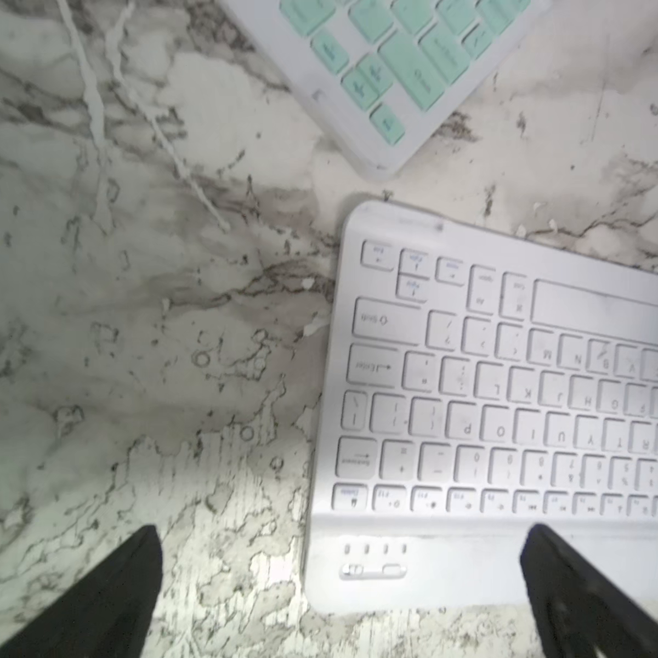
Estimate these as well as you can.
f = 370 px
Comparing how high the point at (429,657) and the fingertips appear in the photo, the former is lower.
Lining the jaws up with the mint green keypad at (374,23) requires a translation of 1.5 centimetres to the right and 12.6 centimetres up.
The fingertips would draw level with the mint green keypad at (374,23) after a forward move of 12.3 centimetres.
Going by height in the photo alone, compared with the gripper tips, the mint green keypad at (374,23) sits higher.
